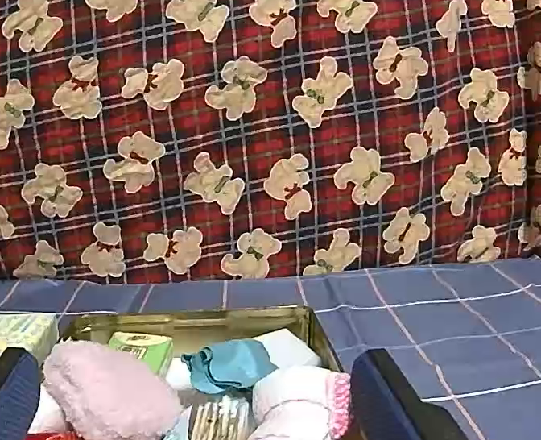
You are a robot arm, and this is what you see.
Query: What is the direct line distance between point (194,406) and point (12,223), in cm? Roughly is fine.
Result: Roughly 42 centimeters
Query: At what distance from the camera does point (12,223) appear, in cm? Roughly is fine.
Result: Roughly 56 centimeters
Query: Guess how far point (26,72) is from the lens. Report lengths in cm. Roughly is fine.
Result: Roughly 51 centimeters
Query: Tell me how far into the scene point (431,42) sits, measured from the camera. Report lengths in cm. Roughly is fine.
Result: Roughly 56 centimeters
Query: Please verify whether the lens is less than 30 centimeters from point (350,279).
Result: No
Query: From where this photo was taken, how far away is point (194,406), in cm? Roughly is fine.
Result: Roughly 27 centimeters
